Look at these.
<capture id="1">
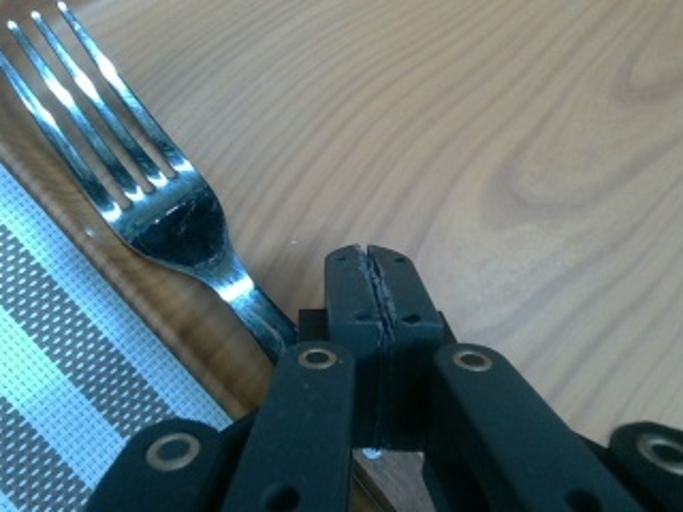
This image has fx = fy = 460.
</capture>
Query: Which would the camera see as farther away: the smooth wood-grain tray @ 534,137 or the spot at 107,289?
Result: the smooth wood-grain tray @ 534,137
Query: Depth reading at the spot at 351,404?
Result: 6 cm
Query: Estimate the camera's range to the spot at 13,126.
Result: 10 cm
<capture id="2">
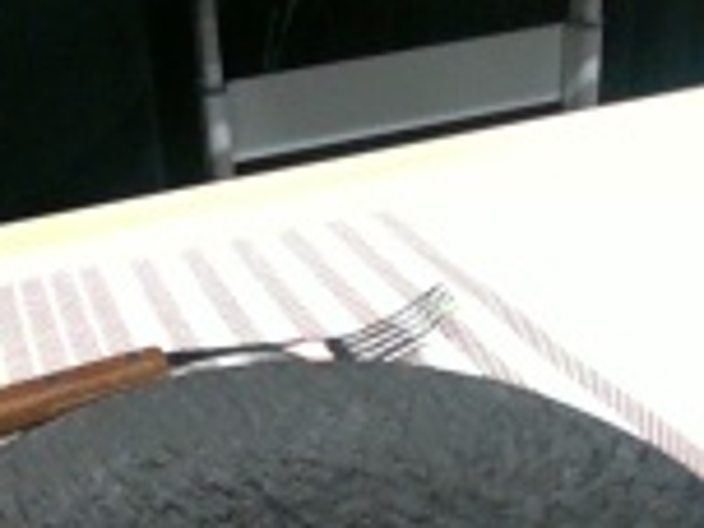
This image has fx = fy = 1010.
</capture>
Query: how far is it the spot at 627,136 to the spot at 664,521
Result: 35 cm
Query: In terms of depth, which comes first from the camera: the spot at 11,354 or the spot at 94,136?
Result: the spot at 11,354
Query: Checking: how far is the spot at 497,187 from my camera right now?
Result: 50 cm
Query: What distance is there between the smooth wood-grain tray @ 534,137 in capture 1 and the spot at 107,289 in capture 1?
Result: 13 cm
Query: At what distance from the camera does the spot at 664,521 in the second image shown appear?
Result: 25 cm
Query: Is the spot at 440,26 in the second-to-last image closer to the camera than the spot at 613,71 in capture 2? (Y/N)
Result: Y
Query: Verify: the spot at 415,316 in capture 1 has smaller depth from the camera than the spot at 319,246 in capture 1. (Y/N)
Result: Y
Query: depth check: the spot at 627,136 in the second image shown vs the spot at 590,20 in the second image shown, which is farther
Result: the spot at 590,20 in the second image shown
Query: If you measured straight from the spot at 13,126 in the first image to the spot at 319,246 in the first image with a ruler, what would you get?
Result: 8 cm
